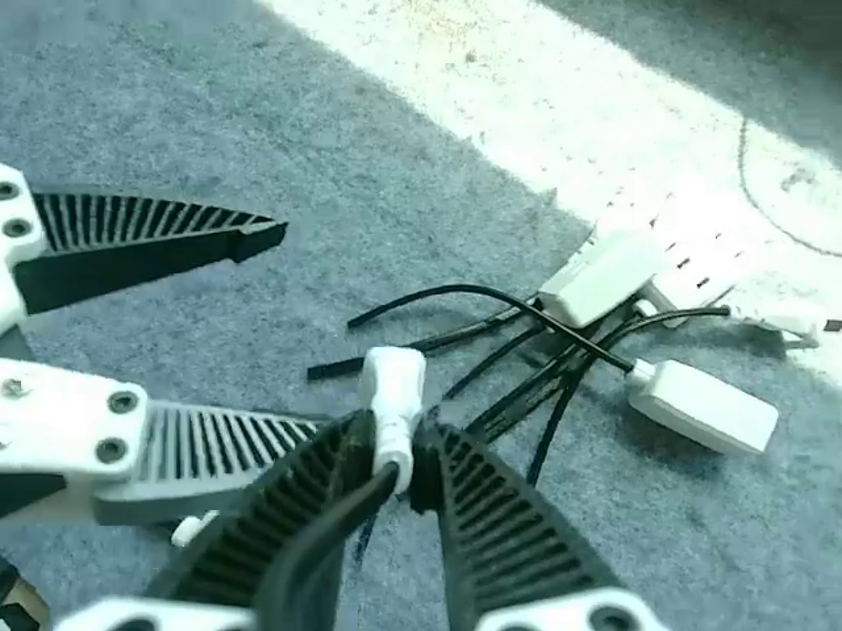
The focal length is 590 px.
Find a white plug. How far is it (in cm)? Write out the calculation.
Pixel: (682, 397)
Edges: (684, 435), (713, 378)
Apparent span = √((713 - 684)² + (435 - 378)²) = 64 px
Physical span ≈ 2.6 cm
Depth = focal length × physical span / apparent span = 590 × 2.6 / 64 = 24.0 cm
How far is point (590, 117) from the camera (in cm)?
30.5
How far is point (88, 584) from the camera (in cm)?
22.6
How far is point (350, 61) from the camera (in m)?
0.31
